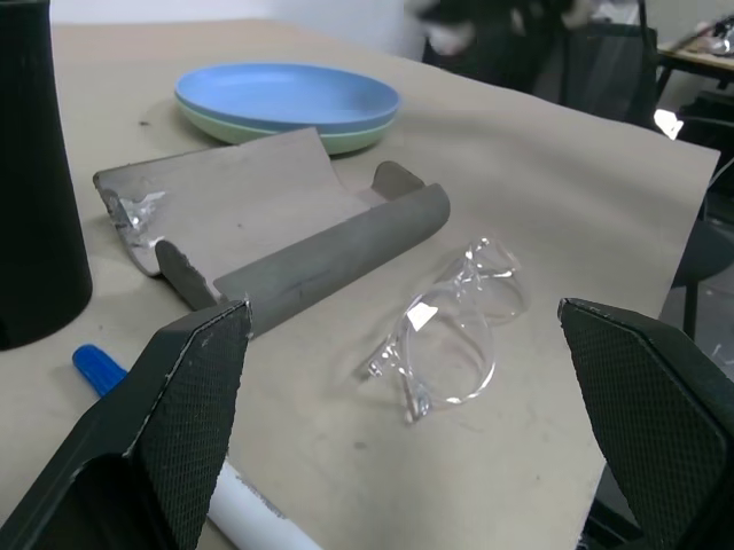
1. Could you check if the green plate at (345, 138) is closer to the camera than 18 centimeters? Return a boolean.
false
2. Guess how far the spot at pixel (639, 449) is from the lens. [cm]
7.1 centimeters
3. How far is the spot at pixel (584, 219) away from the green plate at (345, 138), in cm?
17.0 centimeters
